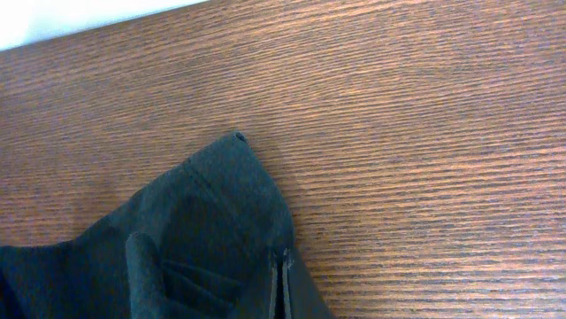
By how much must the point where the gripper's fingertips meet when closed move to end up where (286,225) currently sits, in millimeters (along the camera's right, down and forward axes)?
(2, -11, 6)

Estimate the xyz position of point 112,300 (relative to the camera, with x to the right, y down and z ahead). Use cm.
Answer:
(-6.8, 5.5, 11.2)

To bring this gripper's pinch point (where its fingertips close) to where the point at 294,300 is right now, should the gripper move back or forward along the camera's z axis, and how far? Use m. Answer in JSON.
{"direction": "back", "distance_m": 0.034}

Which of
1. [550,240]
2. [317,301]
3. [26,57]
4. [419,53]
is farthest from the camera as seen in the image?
[26,57]

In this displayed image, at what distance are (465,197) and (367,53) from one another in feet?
0.20

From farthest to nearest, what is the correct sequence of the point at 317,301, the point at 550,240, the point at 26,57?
the point at 26,57, the point at 550,240, the point at 317,301

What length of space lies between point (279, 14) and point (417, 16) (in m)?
0.06

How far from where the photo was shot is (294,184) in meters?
0.10

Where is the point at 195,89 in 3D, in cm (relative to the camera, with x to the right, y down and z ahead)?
(-3.8, -3.1, 12.4)

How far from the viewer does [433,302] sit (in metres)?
0.09

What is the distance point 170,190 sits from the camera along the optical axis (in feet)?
0.37

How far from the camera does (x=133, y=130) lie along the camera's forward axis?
0.13 m

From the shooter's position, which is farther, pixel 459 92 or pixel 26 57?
pixel 26 57

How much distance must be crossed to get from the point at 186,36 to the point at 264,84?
0.156ft

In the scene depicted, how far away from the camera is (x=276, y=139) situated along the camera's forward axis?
11.1cm

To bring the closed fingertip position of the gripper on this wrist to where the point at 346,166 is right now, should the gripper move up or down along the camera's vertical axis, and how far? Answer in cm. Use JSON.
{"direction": "up", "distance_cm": 3.2}

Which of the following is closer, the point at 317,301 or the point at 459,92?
the point at 317,301

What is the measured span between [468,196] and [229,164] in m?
0.08

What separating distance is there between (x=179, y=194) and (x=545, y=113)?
0.13 metres

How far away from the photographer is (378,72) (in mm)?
107

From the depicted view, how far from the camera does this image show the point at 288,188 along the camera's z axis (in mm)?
105

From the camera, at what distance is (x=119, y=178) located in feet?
0.40

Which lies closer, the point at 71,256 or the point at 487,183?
the point at 487,183

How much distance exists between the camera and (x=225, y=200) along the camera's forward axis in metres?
0.11

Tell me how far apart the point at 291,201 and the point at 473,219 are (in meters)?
0.06

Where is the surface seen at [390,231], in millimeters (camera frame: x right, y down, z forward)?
(35, 24, 95)

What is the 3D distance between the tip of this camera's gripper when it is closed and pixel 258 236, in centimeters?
1.3
